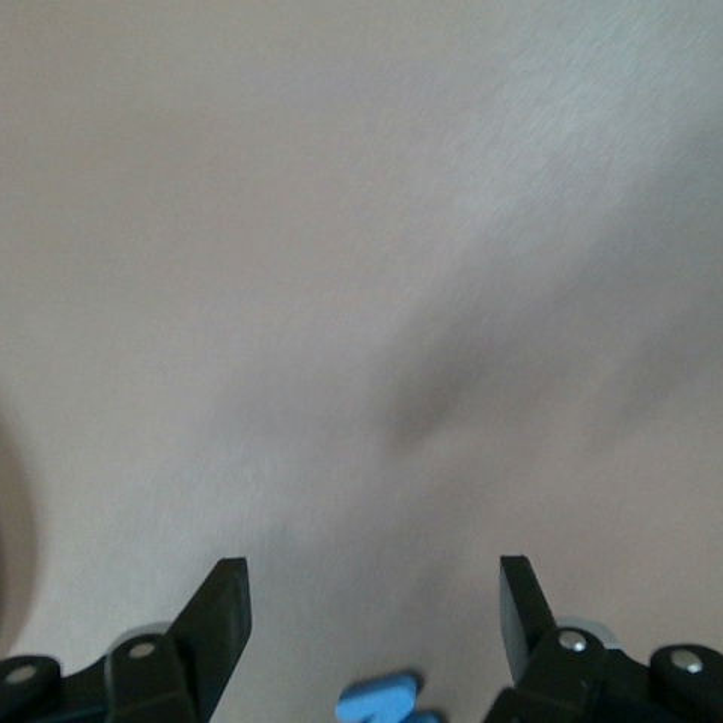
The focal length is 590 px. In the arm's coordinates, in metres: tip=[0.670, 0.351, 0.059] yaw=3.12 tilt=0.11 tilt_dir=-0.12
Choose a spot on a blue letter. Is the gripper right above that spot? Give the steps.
Blue letter: pixel (380, 698)
Spot straight below the gripper: (401, 503)
Error right in the picture ≈ -0.008 m
Error up in the picture ≈ -0.075 m
Picture right, in the arm's axes = (cos(yaw), sin(yaw)) = (cos(3.12), sin(3.12)) = (-1.000, 0.022)
Picture up, in the arm's axes = (-sin(yaw), cos(yaw)) = (-0.022, -1.000)
Move = error right * picture right + error up * picture up = -0.008 * (-1.000, 0.022) + (-0.075) * (-0.022, -1.000) = (0.010, 0.075) m
New position = tip + move = (0.670, 0.351) + (0.010, 0.075) = (0.680, 0.426) m
Length of the move = sqrt(0.010^2 + 0.075^2) = 0.076 m
Lined up (within 0.02 m)? 0.076 >= 0.02, so no
